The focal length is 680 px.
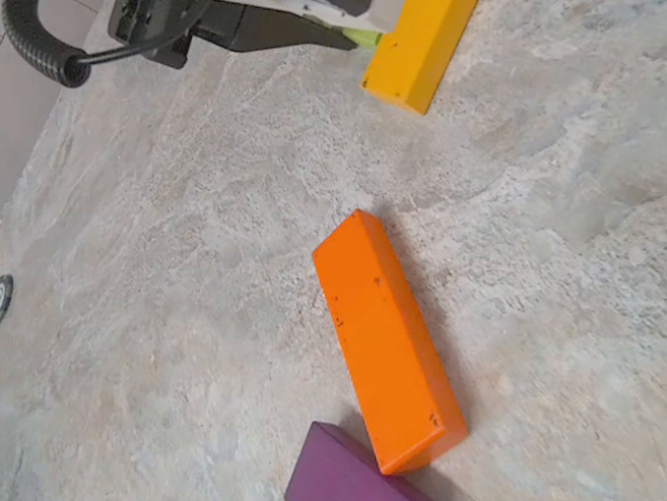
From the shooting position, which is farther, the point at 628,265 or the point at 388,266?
the point at 388,266

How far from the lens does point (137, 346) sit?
0.398 meters

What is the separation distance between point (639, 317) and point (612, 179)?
0.138 ft

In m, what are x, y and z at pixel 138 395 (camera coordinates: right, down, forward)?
(-0.107, 0.072, 0.385)

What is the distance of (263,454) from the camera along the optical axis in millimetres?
305

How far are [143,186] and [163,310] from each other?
0.313ft

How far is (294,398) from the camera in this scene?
0.299 m

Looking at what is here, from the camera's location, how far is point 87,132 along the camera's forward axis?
540 millimetres

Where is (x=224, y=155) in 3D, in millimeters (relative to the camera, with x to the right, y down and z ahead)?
(-63, -51, 388)

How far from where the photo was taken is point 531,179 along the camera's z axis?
242 mm

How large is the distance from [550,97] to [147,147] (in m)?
0.300

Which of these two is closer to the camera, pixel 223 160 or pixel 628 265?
pixel 628 265

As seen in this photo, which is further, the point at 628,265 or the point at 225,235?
the point at 225,235

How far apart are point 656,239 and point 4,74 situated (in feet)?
2.069

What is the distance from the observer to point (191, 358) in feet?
1.180

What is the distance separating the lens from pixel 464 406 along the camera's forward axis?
241mm

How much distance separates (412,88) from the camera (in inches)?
10.87

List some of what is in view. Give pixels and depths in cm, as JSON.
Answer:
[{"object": "orange block", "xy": [390, 341], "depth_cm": 25.0}]
